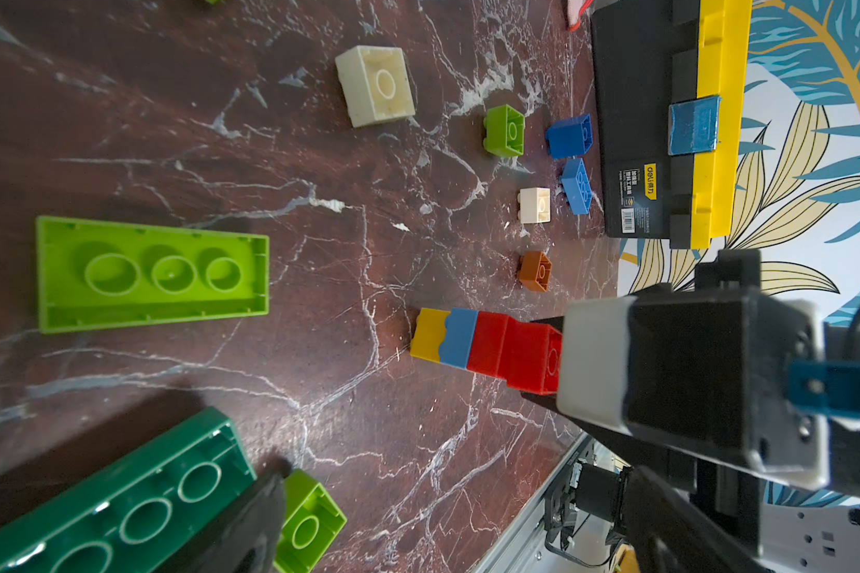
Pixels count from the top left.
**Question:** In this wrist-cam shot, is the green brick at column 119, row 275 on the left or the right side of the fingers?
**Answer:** left

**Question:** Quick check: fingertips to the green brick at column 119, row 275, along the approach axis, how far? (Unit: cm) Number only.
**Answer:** 4.3

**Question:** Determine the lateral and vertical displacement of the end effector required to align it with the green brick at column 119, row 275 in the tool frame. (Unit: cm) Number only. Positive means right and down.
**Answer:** -11.2, -3.9

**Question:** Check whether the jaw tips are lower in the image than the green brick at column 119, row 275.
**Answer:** yes

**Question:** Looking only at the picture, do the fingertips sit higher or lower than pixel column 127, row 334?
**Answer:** lower

